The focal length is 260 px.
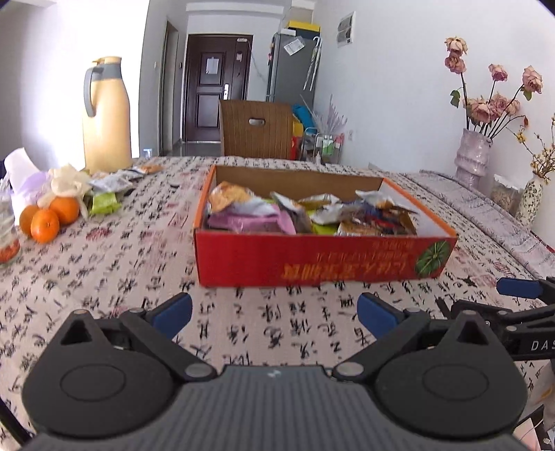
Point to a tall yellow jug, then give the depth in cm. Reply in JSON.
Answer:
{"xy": [106, 118], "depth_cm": 49.6}

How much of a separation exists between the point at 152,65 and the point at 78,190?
2.990 meters

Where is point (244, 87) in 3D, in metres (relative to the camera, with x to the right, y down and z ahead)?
(-0.576, -2.654, 4.242)

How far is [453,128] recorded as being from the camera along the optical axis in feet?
3.000

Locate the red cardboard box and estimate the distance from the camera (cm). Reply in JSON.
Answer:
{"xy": [312, 257], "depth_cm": 26.1}

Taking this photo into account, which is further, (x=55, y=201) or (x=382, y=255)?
(x=55, y=201)

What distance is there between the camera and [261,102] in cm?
124.1

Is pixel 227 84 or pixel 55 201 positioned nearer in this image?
pixel 55 201

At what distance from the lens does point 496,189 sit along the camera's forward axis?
0.635m

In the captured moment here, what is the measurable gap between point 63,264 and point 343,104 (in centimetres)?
237.3

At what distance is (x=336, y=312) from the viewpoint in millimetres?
255

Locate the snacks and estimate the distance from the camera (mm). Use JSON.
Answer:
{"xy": [278, 212], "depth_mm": 304}

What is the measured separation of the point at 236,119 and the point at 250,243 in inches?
43.70

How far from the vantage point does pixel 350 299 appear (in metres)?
0.275

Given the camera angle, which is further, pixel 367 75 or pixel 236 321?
pixel 367 75

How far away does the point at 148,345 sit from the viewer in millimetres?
66

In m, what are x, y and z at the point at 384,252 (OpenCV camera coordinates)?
(0.122, 0.023, 0.273)

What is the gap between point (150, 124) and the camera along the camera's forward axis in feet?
9.049

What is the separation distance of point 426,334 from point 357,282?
22.7 cm

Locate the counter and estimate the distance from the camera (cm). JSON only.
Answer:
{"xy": [104, 264], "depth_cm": 27.3}

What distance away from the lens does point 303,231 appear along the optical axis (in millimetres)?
331
